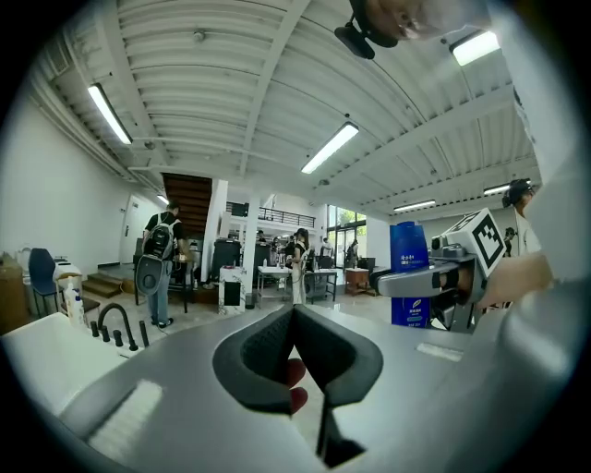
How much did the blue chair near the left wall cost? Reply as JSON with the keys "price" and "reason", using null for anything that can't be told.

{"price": null, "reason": "The photo doesn't show what the chair cost."}

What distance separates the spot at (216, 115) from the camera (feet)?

Approx. 4.5 feet.

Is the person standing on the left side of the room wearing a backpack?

Yes, they are

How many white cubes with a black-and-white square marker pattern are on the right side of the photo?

Just one

